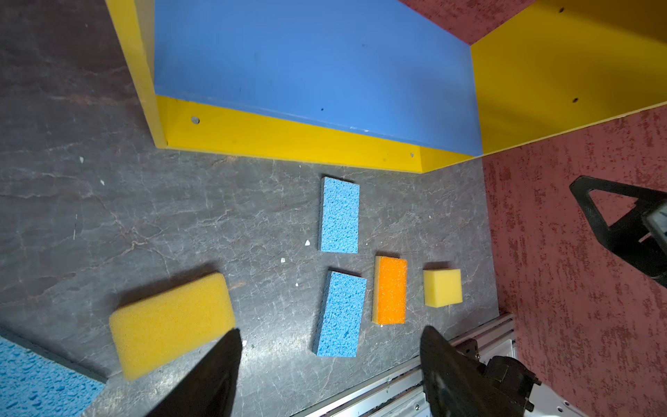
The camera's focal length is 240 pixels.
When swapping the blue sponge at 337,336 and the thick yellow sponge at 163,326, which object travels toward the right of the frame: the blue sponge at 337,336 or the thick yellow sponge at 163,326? The thick yellow sponge
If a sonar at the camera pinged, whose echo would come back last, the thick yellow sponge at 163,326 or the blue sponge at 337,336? The blue sponge
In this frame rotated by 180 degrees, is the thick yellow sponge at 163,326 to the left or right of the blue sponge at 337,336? Right
